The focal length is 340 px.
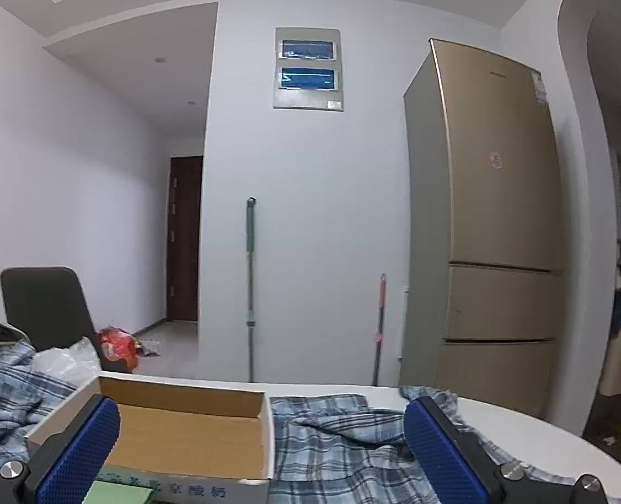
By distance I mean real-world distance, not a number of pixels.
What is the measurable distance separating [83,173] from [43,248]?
29.75 inches

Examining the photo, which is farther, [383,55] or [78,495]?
[383,55]

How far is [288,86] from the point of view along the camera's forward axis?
1499 mm

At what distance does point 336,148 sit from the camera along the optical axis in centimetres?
150.6

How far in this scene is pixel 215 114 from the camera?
4.889 ft

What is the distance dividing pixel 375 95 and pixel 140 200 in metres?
2.79

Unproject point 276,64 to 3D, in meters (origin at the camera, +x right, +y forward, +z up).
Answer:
(-0.134, 1.497, 0.938)

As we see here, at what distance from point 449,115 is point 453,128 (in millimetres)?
46

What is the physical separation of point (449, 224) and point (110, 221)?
2798 mm

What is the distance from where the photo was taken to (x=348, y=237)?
149.6cm

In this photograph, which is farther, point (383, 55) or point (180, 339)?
point (180, 339)

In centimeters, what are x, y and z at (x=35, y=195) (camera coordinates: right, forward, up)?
(-175.6, 166.3, 44.8)

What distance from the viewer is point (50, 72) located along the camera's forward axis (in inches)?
63.26

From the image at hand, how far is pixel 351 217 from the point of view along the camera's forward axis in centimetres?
149.9

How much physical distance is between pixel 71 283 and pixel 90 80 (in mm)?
2264

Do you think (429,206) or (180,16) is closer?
(429,206)

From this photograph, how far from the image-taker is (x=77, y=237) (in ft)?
7.16

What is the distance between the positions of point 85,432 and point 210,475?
25.7 cm

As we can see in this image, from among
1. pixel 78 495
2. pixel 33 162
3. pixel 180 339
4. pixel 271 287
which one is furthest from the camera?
pixel 180 339

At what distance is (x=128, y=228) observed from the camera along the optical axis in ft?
10.04

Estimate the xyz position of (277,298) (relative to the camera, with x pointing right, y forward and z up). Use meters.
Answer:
(-0.146, 1.476, -0.205)

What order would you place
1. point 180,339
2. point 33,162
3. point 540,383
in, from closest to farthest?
point 540,383 < point 33,162 < point 180,339

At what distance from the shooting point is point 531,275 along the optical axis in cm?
101.1
